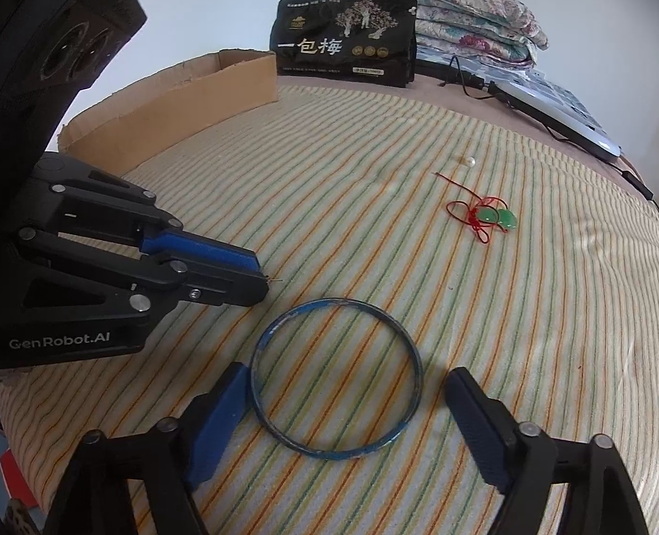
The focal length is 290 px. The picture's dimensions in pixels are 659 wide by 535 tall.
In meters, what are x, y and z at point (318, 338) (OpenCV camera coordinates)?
(-0.005, 0.030, 0.121)

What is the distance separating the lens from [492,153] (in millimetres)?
225

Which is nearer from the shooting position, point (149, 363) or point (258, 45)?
point (149, 363)

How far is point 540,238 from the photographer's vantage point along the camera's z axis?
0.158 m

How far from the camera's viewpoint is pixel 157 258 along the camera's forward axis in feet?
0.321

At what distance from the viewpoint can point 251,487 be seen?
8.2 cm

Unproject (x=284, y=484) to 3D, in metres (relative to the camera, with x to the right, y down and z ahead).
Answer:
(-0.018, 0.078, 0.083)

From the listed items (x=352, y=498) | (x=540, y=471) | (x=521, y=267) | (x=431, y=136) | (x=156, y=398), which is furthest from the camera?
(x=431, y=136)

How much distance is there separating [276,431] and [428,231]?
0.428 ft

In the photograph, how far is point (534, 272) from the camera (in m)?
0.140

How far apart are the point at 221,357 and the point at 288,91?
1.146ft

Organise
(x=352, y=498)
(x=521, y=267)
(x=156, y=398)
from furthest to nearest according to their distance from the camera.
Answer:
(x=521, y=267), (x=156, y=398), (x=352, y=498)

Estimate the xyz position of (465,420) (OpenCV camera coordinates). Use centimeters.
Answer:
(4.6, 5.2, 8.2)

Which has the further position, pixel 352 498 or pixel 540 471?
pixel 352 498

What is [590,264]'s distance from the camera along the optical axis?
143 millimetres

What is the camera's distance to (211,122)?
0.897 feet

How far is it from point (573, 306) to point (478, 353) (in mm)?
78

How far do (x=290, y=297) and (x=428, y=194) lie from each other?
0.115m

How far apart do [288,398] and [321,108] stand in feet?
0.938

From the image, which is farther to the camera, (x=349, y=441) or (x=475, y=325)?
(x=475, y=325)

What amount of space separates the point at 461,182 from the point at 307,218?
116mm

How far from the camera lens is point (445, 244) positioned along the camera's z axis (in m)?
0.154

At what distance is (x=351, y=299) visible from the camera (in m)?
0.131
